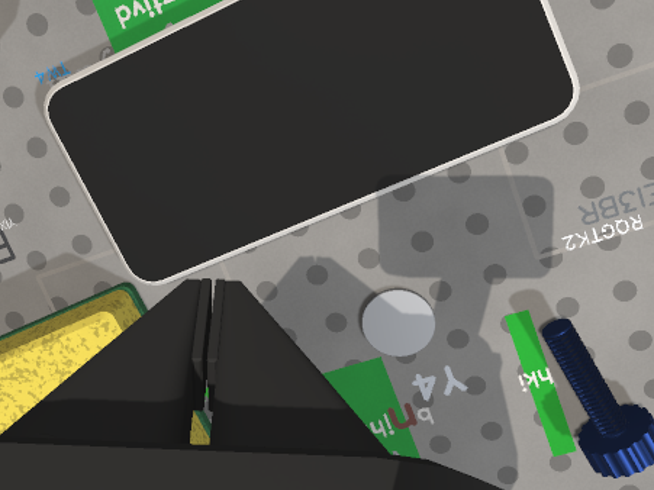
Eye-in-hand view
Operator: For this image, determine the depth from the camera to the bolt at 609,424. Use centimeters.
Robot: The camera is 28.2 cm from the bolt at 609,424.
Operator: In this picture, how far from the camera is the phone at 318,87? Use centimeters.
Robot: I'd estimate 25.9 cm.
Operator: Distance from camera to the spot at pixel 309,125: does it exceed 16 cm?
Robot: Yes
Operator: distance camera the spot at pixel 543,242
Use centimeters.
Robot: Roughly 28.0 cm from the viewpoint.
